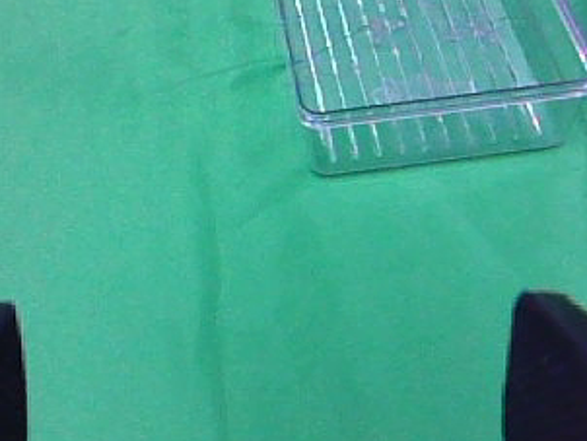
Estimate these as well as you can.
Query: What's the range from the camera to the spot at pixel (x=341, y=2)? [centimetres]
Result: It's about 51.6 centimetres away.
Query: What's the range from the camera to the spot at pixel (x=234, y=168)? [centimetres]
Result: It's about 45.2 centimetres away.
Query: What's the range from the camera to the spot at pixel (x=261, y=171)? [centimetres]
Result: It's about 45.1 centimetres away.
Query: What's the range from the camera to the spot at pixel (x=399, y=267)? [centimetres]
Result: It's about 42.0 centimetres away.
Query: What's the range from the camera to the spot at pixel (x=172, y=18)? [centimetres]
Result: It's about 51.2 centimetres away.
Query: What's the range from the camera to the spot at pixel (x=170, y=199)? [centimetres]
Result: It's about 44.3 centimetres away.
